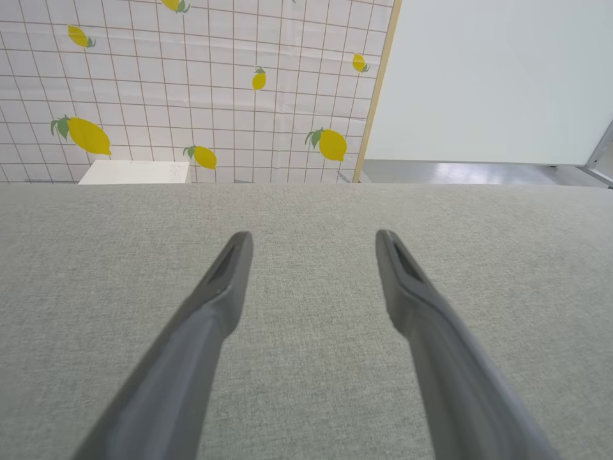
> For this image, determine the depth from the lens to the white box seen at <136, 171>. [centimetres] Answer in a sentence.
The camera is separated from the white box seen at <136, 171> by 72.5 centimetres.
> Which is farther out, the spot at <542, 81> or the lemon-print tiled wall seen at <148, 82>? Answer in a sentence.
Of the spot at <542, 81> and the lemon-print tiled wall seen at <148, 82>, the one farther from the camera is the spot at <542, 81>.
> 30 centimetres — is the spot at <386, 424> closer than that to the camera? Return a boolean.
True
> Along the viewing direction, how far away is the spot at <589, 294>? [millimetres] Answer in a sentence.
The camera is separated from the spot at <589, 294> by 240 millimetres.
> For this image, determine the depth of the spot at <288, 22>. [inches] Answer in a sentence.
The distance from the camera to the spot at <288, 22> is 25.2 inches.
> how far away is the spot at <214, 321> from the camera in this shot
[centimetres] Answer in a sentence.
In this image, the depth of the spot at <214, 321> is roughly 7.8 centimetres.
